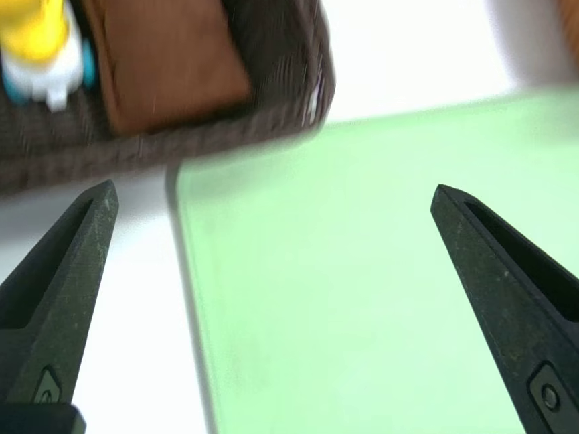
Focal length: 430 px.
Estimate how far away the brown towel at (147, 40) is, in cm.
29.3
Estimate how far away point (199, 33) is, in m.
0.289
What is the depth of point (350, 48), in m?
0.345
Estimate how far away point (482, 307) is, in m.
0.101
